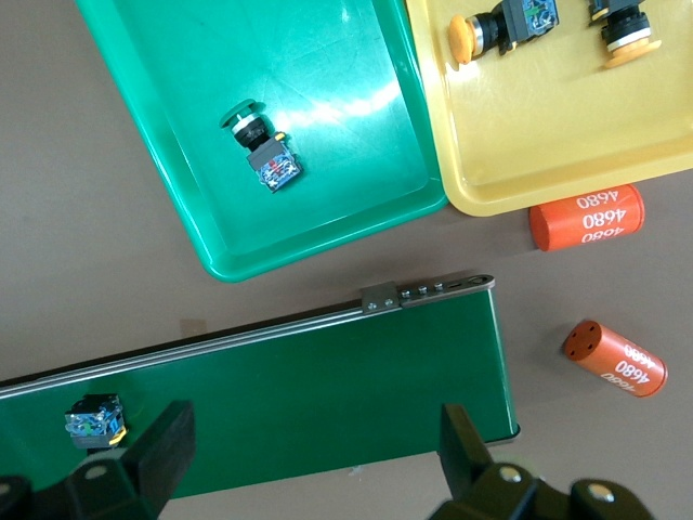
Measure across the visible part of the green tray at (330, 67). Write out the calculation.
Actual span ~ 24.7 cm
Edge pixels: (146, 145), (412, 49)
Apparent span = sqrt((412 - 146)**2 + (145 - 49)**2) = 283 px
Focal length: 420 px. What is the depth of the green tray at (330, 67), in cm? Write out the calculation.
Depth = focal length * actual span / apparent span = 420 * 24.7 / 283 = 36.7 cm
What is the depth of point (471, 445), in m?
0.118
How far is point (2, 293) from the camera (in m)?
0.452
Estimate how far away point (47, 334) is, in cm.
46.3
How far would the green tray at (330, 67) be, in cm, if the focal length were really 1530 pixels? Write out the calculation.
Depth = focal length * actual span / apparent span = 1530 * 24.7 / 283 = 133.5 cm
